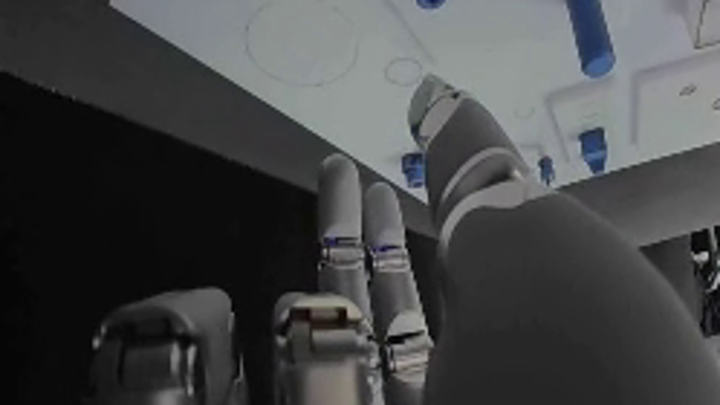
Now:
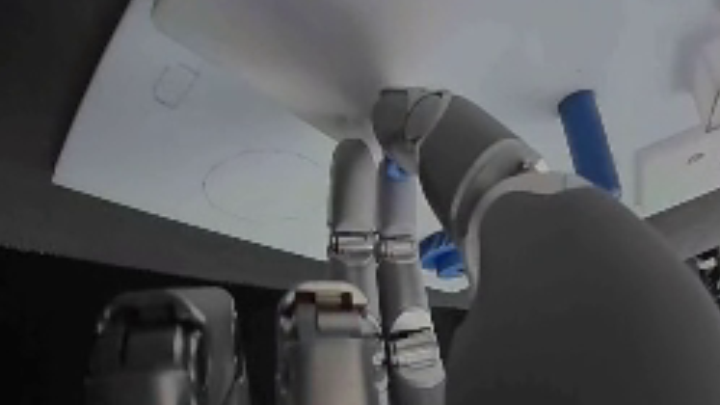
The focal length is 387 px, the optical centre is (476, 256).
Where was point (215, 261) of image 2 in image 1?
[235, 130]
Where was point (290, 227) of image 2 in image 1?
[317, 96]
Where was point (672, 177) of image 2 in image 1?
[666, 110]
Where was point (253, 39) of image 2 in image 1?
out of view
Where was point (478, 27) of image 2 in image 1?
out of view
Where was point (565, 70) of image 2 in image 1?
out of view
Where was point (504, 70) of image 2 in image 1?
out of view
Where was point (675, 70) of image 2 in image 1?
out of view
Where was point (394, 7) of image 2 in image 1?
out of view
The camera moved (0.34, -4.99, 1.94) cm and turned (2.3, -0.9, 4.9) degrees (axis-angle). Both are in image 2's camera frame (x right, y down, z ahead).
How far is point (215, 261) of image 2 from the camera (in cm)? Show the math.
Match in image 1: (235, 130)
Lens distortion: too large to triangulate
Estimated depth ≈ 23.0 cm
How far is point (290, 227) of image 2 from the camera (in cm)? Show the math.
Match in image 1: (317, 96)
Lens distortion: too large to triangulate
Estimated depth ≈ 21.1 cm
